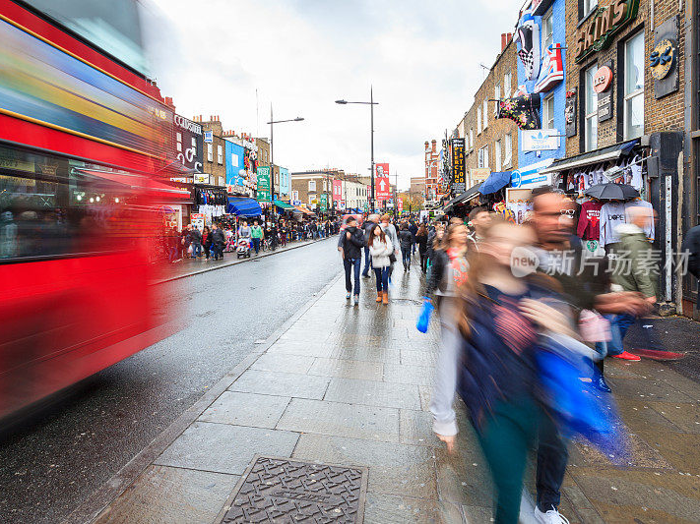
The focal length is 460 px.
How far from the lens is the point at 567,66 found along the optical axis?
13477mm

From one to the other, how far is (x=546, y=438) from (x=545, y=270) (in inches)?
35.0

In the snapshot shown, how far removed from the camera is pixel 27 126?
371 centimetres

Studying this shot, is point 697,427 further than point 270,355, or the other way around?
point 270,355

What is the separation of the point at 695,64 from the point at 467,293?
862 centimetres

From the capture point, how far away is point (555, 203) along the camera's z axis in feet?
9.22

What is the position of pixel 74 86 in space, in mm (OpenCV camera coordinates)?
(-2571, -1643, 4209)

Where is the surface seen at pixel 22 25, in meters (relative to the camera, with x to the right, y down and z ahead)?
(-2.66, -1.93, 3.65)

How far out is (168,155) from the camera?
585 cm

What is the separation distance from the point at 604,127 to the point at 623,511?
1045cm

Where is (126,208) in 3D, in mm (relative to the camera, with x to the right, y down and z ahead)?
(-2455, -583, 4975)

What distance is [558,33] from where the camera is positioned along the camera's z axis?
1426cm

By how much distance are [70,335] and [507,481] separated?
12.6 feet

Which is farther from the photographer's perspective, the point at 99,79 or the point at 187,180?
the point at 187,180

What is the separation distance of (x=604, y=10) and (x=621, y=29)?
748mm

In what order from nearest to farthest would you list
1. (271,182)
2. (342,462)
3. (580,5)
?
1. (342,462)
2. (580,5)
3. (271,182)

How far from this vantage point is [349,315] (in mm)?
8738

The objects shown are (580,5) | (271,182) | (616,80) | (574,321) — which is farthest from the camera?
(271,182)

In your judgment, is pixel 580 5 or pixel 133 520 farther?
pixel 580 5

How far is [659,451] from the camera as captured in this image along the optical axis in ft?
12.1

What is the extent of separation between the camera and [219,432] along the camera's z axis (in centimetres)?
385

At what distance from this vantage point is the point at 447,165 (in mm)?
34483

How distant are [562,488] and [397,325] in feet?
15.7
